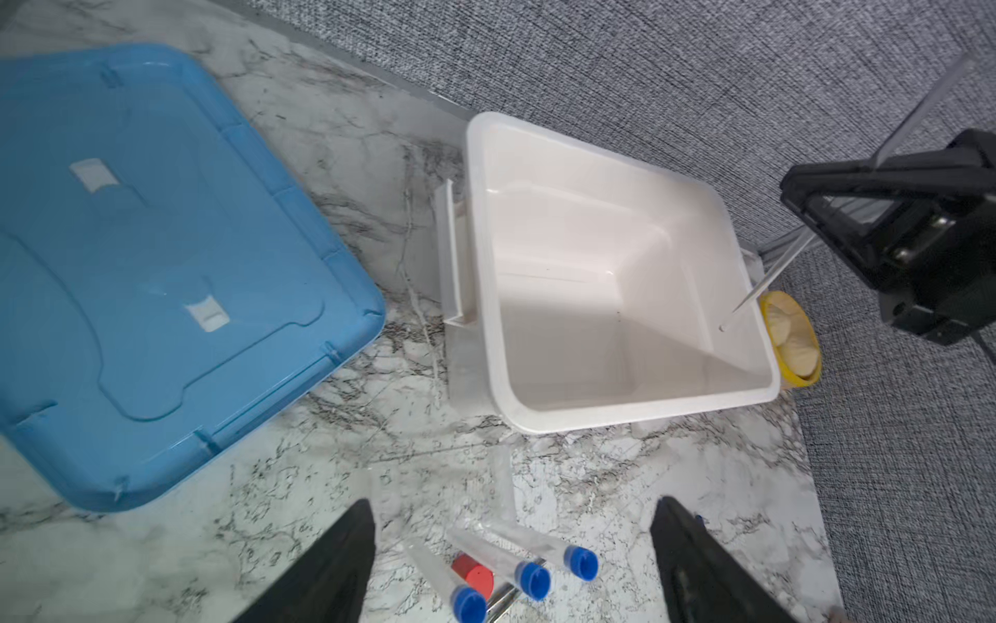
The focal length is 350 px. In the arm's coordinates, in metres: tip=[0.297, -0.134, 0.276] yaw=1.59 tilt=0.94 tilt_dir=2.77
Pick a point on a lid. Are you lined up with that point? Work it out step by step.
Lid: pixel (188, 297)
Going straight down, the gripper lands at: (372, 483)
Offset right in the image ~ -0.163 m
Offset up in the image ~ 0.138 m
Image right, in the arm's axes = (cos(yaw), sin(yaw)) = (cos(1.59), sin(1.59)) = (-0.019, 1.000)
Image up, in the arm's axes = (-sin(yaw), cos(yaw)) = (-1.000, -0.019)
Move = offset right * image right + offset up * image up = -0.163 * (-0.019, 1.000) + 0.138 * (-1.000, -0.019) = (-0.135, -0.166) m
Goal = tip + move = (0.297, -0.134) + (-0.135, -0.166) = (0.162, -0.300) m
Distance to move = sqrt((-0.135)**2 + (-0.166)**2) = 0.214 m
Lined up (within 0.02 m)? 0.214 >= 0.02, so no
